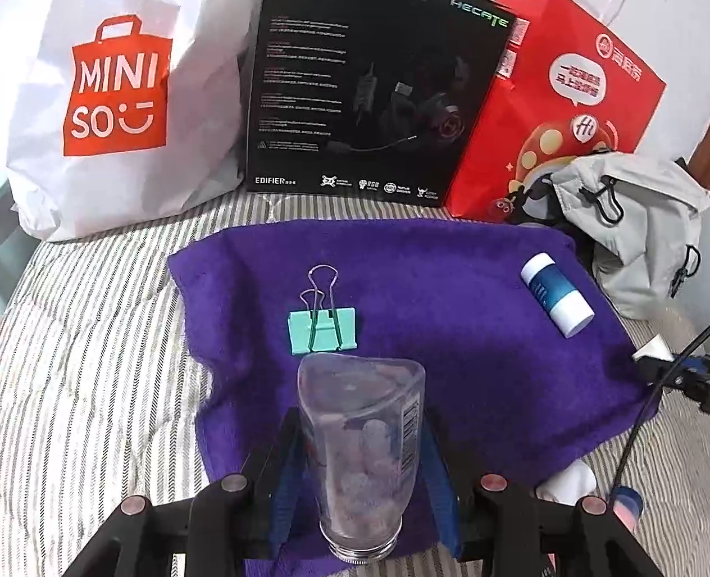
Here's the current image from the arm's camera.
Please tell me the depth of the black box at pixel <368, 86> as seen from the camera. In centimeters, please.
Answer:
26.0
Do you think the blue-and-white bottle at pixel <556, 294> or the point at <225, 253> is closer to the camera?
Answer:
point at <225, 253>
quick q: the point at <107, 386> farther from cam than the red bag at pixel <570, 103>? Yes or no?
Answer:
no
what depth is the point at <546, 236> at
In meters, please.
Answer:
0.318
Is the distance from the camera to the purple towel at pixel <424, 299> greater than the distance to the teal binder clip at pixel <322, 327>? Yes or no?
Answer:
yes
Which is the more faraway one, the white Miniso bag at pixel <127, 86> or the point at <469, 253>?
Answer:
point at <469, 253>
